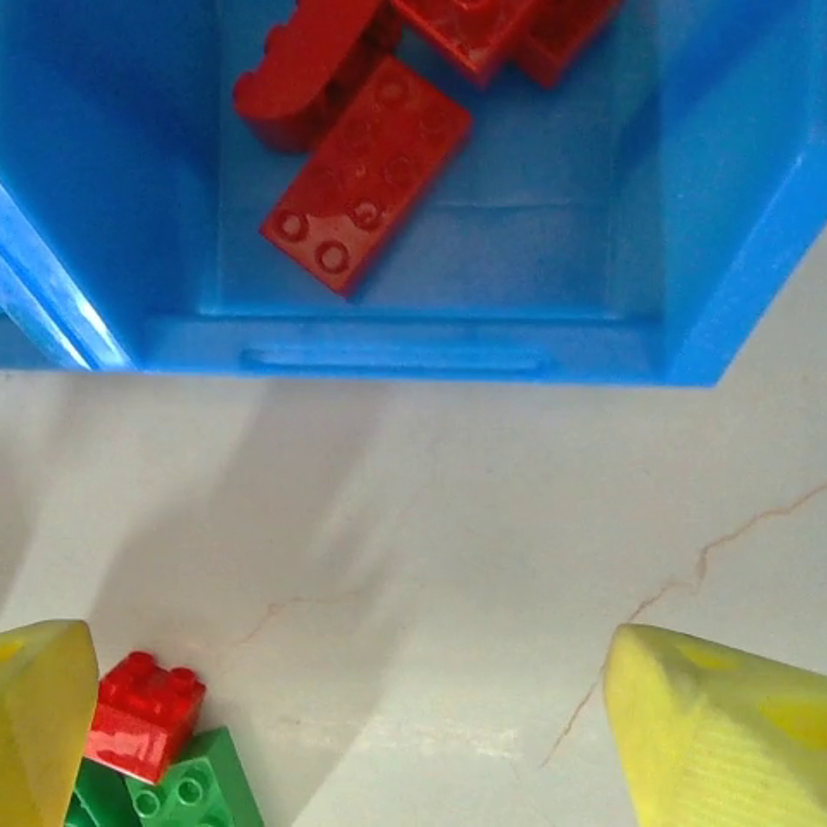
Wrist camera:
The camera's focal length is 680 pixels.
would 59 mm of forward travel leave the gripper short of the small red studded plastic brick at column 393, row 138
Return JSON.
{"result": true}
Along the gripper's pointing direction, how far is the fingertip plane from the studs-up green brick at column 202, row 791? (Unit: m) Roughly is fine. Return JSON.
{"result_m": 0.07}
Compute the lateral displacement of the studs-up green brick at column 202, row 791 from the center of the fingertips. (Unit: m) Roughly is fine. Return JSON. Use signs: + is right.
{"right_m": -0.05}
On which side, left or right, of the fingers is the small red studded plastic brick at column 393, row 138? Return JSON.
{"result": "right"}
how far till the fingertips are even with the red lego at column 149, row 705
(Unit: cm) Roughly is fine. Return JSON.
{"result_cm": 8}
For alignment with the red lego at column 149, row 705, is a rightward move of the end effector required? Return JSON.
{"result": false}
